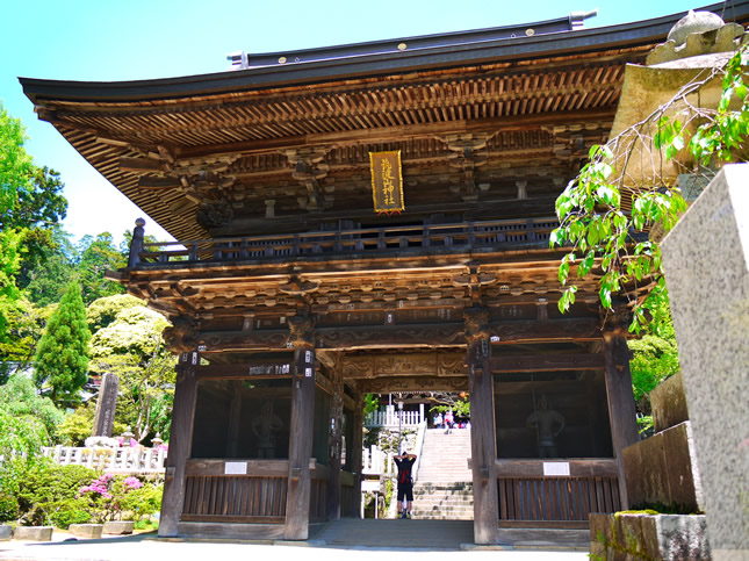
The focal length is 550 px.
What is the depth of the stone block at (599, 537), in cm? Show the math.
Opposite edges: (601, 513), (601, 560)
Actual span ≈ 38.8 cm
Apparent span = 560 − 513 = 47 px
Distance = focal length × actual span ÷ apparent span = 550 × 38.8 ÷ 47 = 454.0 cm
